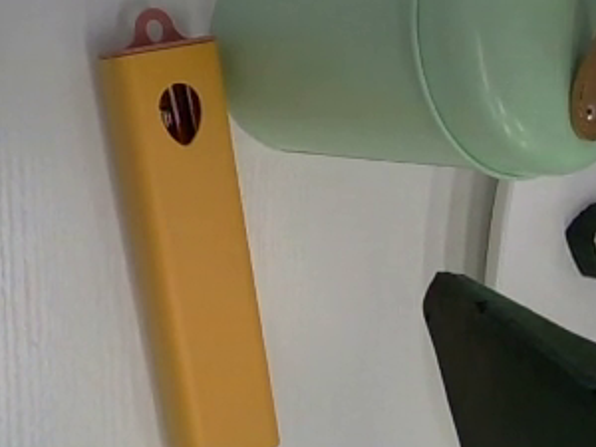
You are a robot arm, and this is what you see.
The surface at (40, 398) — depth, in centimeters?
~33.7 cm.
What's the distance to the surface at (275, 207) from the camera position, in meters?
~0.397 m.
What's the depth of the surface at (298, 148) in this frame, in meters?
~0.367 m.
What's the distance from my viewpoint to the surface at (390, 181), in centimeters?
~43.9 cm.
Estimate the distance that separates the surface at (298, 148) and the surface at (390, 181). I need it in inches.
~3.5 in.
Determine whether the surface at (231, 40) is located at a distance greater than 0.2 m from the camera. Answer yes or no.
Yes.
